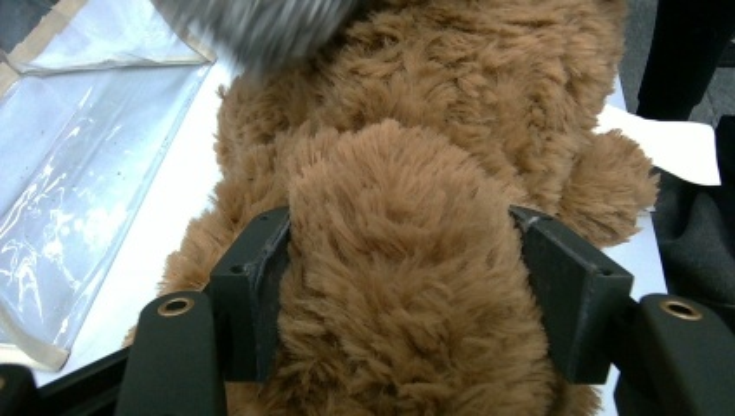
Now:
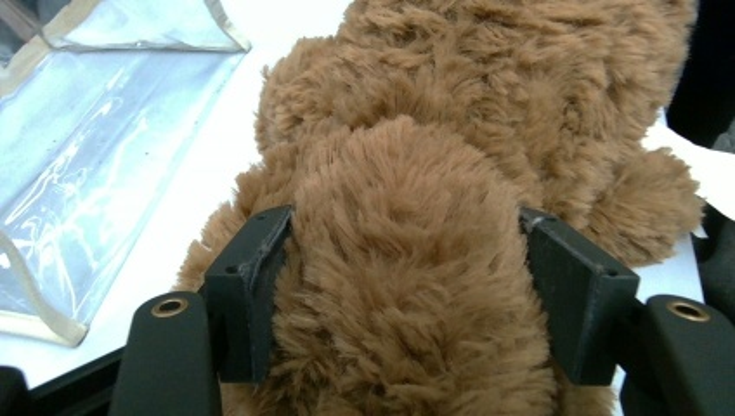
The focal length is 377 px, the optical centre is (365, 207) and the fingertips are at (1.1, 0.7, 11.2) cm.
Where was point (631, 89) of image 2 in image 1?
[586, 82]
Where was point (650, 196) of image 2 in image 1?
[602, 174]
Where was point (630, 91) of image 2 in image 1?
[585, 84]
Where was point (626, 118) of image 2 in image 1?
[583, 110]
